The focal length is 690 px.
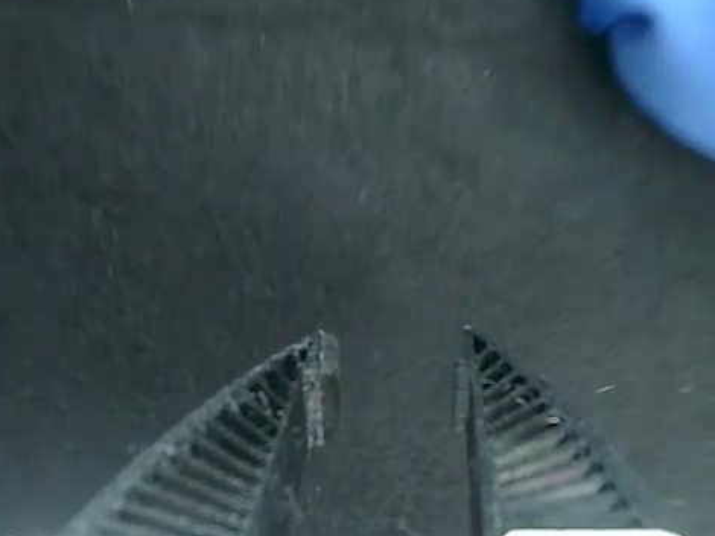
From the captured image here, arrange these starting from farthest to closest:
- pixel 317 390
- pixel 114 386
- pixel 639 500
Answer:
pixel 114 386 → pixel 317 390 → pixel 639 500

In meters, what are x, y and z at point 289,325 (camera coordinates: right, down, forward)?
(-0.016, 0.013, 0.163)

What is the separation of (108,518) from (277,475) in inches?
0.89

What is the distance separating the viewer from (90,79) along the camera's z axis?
16.4 centimetres

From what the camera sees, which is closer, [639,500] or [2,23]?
[639,500]

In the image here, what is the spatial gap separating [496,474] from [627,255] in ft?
0.301

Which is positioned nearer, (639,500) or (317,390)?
(639,500)

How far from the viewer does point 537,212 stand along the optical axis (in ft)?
0.544

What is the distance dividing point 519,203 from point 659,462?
0.069m

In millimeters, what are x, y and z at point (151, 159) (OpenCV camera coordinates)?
(-49, -26, 163)

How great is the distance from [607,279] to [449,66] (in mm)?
64

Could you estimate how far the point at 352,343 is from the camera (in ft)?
0.536

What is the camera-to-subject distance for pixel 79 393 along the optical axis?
161 millimetres

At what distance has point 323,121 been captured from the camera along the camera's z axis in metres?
0.165

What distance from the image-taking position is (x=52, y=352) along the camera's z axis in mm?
161

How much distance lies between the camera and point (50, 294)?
162 mm

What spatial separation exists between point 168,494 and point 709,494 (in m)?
0.132

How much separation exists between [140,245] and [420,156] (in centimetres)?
7.0

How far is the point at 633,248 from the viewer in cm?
16.6

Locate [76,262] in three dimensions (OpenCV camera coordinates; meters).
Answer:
(-0.065, -0.001, 0.162)

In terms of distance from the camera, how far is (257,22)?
0.165 m

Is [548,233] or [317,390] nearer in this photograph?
[317,390]

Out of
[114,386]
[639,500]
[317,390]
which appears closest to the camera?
[639,500]
